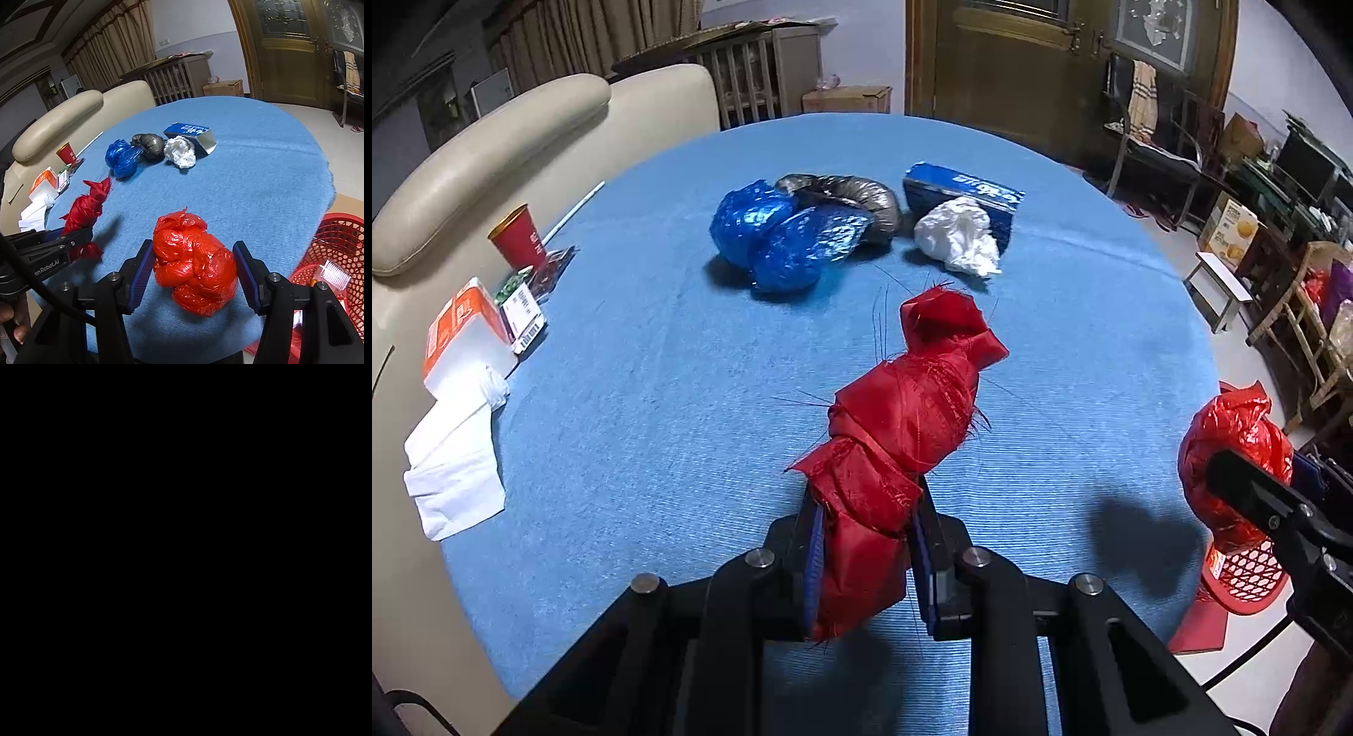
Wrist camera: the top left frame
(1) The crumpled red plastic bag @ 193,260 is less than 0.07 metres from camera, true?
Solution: no
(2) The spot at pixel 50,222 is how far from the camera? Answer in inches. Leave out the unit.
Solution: 13.2
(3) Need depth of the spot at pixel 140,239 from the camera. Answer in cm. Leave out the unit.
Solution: 22.0
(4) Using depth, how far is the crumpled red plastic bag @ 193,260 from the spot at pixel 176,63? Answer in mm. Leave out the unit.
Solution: 2198
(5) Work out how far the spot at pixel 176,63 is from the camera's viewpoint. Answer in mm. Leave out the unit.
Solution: 1715
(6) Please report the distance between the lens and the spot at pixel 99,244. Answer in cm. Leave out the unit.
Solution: 23.4
